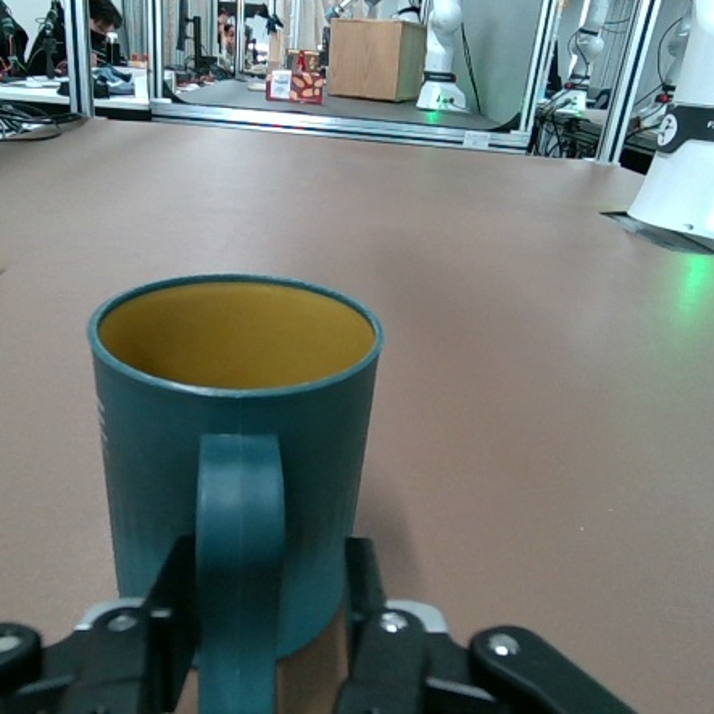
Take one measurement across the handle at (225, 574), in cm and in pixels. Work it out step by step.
Physical size ≈ 1.8 cm
Edges: (195, 574), (281, 574)
Apparent size = 281 - 195 = 86 px
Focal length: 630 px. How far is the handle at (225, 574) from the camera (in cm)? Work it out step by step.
Depth = focal length * physical size / apparent size = 630 * 1.8 / 86 = 13.2 cm
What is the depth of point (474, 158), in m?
1.292
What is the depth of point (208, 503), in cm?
12.5
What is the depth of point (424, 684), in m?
0.098
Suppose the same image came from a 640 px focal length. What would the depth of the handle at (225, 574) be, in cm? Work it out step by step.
Depth = focal length * physical size / apparent size = 640 * 1.8 / 86 = 13.4 cm
